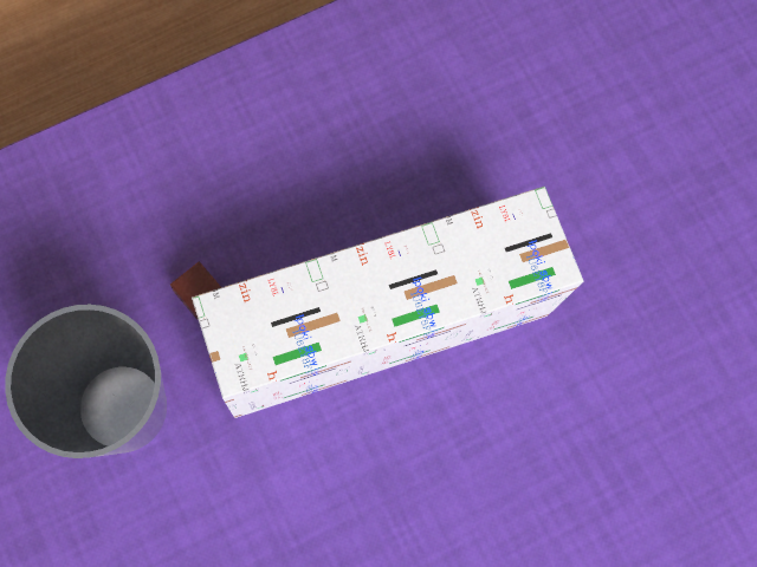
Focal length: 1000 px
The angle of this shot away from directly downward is 15 deg.
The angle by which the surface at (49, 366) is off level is 84 deg.
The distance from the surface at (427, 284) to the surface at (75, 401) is 23.3 cm.
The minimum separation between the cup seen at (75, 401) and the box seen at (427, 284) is 2.7 cm.
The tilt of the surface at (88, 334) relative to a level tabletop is 84 deg.
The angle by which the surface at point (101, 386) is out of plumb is 90 deg.
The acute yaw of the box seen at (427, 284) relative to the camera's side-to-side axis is 19 deg.
